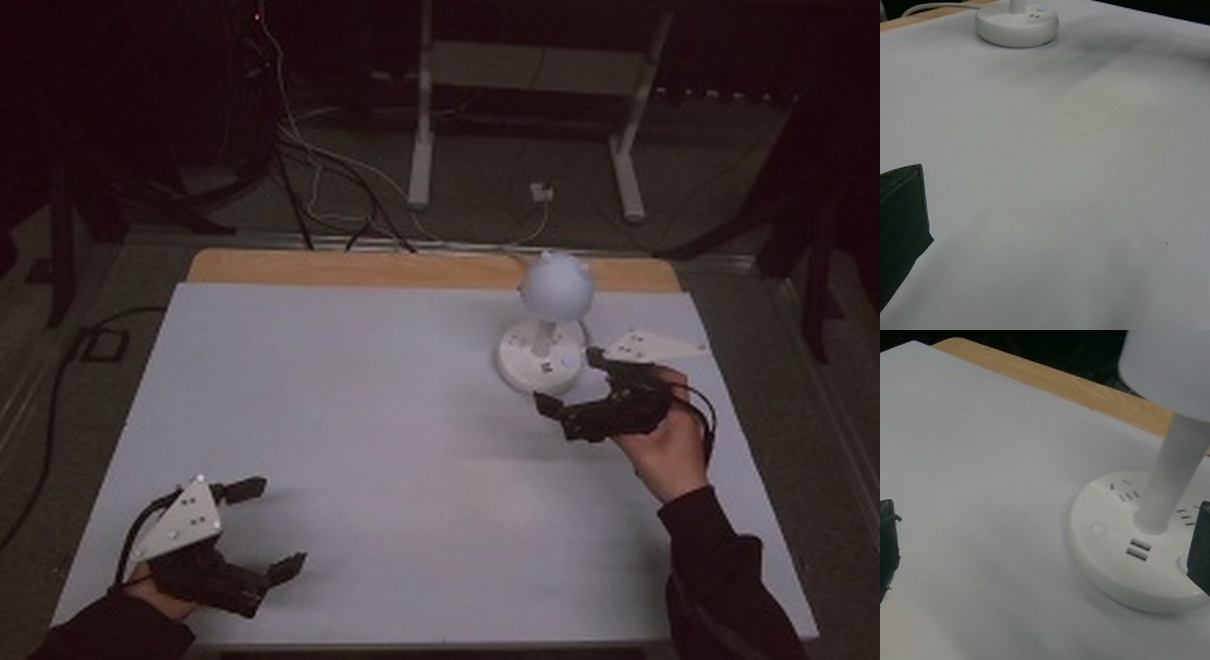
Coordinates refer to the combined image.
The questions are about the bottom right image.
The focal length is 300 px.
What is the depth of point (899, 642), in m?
0.200
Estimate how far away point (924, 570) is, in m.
0.236
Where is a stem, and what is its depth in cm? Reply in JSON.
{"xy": [1174, 475], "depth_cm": 17.3}
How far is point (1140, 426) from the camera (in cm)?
37.9
